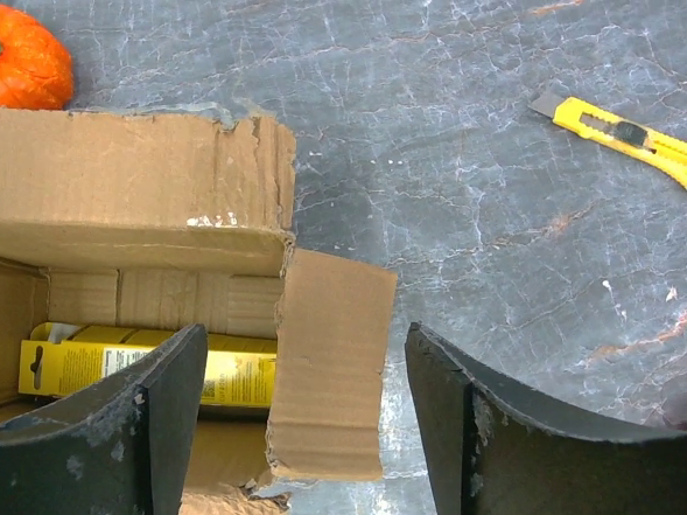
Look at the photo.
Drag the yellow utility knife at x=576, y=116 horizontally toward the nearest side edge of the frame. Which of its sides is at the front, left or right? right
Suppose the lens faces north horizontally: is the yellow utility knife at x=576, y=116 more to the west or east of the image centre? east
